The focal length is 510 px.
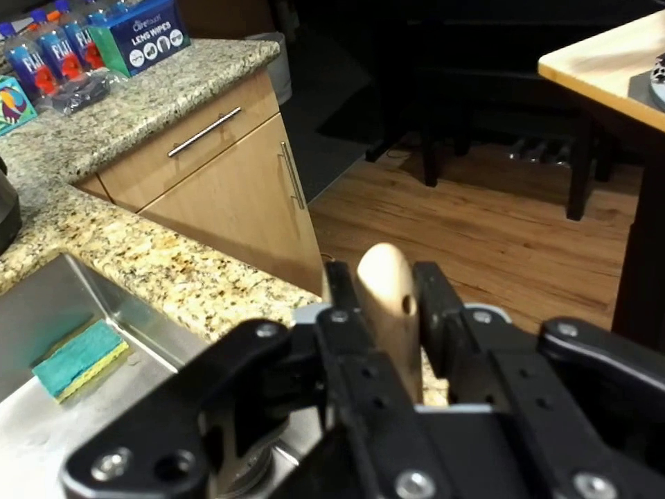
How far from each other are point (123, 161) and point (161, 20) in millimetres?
419

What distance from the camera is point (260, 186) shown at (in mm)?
1216

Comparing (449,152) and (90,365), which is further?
(449,152)

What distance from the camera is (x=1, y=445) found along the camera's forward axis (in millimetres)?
609

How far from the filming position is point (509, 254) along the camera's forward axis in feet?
5.390

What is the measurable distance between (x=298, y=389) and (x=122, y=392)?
0.601 m

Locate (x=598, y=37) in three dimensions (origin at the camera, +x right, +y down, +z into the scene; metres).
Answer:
(0.367, -0.294, 0.737)

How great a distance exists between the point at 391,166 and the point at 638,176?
0.853 meters

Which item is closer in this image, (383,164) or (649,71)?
(649,71)

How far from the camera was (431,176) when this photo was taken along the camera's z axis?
6.418ft

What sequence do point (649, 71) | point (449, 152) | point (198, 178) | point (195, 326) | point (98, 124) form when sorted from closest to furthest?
point (195, 326) → point (649, 71) → point (98, 124) → point (198, 178) → point (449, 152)

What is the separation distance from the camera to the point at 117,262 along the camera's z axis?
58.7 cm

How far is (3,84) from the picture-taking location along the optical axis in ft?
3.285

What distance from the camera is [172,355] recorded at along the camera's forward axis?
64.8 centimetres

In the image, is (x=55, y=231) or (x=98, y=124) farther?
(x=98, y=124)

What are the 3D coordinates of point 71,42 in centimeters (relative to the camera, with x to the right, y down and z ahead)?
(-59.8, -47.3, 112.0)

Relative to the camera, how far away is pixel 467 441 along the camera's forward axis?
0.314 ft

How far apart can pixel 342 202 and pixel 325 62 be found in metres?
1.448

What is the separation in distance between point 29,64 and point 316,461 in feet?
4.157

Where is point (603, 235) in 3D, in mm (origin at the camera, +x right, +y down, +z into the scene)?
(824, -41, 1624)

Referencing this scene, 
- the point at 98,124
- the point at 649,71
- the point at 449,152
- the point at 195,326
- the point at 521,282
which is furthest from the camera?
the point at 449,152

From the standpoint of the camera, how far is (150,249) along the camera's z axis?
1.944 ft

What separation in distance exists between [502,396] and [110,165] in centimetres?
93.2
